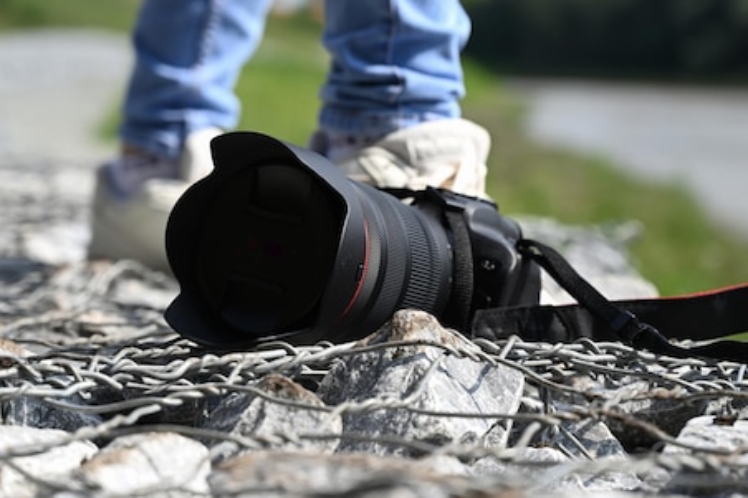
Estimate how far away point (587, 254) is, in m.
3.24
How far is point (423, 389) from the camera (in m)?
2.23
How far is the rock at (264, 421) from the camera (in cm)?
217.9
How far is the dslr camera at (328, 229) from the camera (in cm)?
235.4
